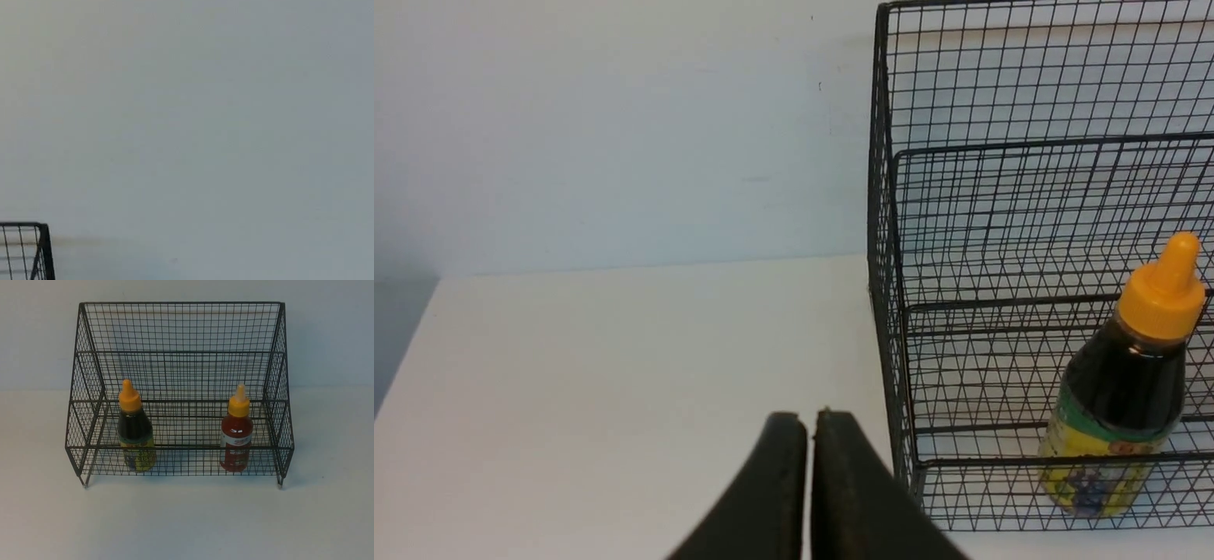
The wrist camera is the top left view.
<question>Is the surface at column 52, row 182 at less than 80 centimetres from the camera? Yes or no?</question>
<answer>Yes</answer>
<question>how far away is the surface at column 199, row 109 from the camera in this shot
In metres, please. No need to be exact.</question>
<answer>0.55 metres</answer>
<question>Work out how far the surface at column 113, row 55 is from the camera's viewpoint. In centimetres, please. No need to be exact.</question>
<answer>54 centimetres</answer>
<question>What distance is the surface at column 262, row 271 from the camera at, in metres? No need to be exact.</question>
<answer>0.61 metres</answer>
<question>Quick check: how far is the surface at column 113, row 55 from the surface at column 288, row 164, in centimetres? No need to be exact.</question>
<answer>17 centimetres</answer>
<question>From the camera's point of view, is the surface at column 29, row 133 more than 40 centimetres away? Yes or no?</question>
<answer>Yes</answer>
